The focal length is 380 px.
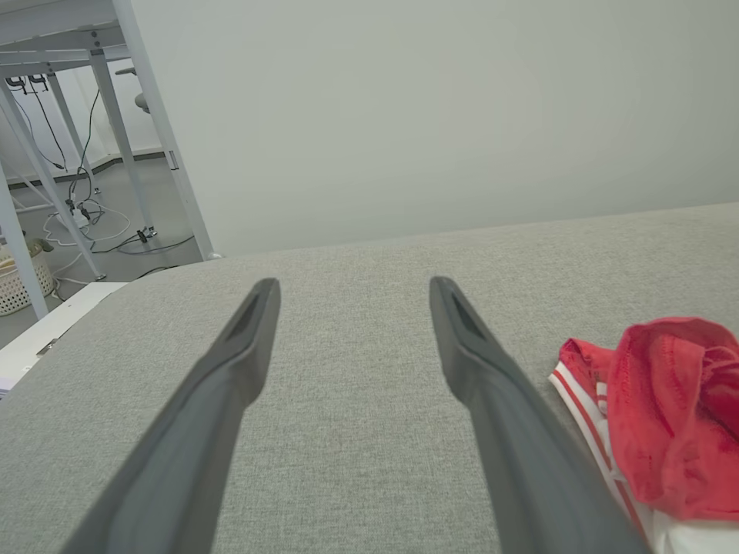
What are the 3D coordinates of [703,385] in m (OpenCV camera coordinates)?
(0.165, 0.054, 0.192)

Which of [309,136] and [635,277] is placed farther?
[309,136]

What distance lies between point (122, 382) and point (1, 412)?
0.12 metres

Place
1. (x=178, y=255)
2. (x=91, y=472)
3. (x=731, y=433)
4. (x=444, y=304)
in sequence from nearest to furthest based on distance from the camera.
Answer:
1. (x=444, y=304)
2. (x=731, y=433)
3. (x=91, y=472)
4. (x=178, y=255)

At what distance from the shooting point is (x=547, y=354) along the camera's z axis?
0.909 ft

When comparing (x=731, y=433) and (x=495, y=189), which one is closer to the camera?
(x=731, y=433)

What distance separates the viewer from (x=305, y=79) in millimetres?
579

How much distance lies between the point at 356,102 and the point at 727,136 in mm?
615

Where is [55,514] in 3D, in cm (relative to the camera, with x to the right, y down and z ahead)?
(-19.3, 14.8, 21.2)

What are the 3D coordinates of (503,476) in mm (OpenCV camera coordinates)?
(23, 34, 67)

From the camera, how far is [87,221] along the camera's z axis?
1772mm

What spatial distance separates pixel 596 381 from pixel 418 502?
0.13 meters

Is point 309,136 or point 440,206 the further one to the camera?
point 440,206

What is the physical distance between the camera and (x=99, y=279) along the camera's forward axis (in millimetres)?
1256

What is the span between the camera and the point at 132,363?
12.58 inches

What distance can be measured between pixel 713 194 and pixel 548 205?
291 mm

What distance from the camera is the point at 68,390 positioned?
0.30 metres

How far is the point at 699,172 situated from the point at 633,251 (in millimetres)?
446

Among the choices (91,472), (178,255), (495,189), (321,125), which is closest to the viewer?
(91,472)

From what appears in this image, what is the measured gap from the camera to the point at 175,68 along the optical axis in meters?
0.57

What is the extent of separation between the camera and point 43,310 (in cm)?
96.7

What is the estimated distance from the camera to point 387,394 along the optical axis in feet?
0.86

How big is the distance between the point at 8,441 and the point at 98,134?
292.4cm
